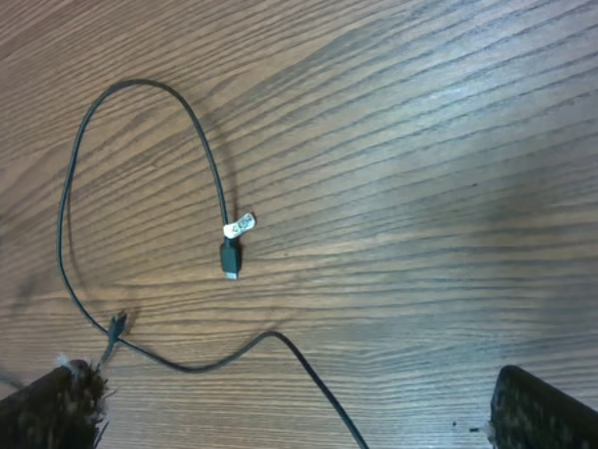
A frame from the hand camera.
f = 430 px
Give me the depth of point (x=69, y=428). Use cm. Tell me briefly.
The z-distance from the camera to point (x=69, y=428) is 8 centimetres.
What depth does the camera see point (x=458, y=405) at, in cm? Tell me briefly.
The distance between the lens and point (x=458, y=405) is 26 centimetres.
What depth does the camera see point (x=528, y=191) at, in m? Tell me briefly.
The depth of point (x=528, y=191) is 0.23 metres.
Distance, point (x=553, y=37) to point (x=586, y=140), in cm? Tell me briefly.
Taking depth into account, point (x=553, y=37) and point (x=586, y=140) are 5 centimetres apart.
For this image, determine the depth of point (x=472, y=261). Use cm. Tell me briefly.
In this image, the depth of point (x=472, y=261) is roughly 24 centimetres.
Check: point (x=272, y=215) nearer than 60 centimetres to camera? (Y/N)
Y
